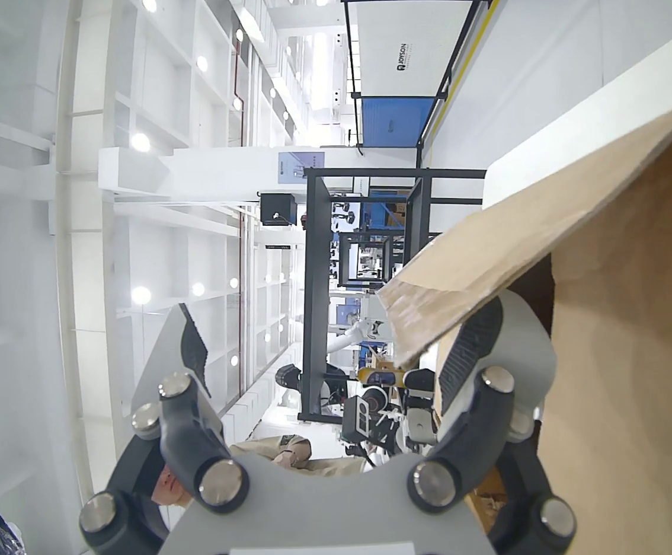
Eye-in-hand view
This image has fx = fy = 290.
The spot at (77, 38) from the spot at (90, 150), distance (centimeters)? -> The distance is about 119 cm.
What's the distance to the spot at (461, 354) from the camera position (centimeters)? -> That's 9 cm.
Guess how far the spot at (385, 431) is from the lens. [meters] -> The spot at (385, 431) sits about 0.49 m away.
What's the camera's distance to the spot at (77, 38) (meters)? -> Approximately 2.68 m.
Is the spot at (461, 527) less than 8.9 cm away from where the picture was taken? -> Yes
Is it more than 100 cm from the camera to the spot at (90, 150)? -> Yes
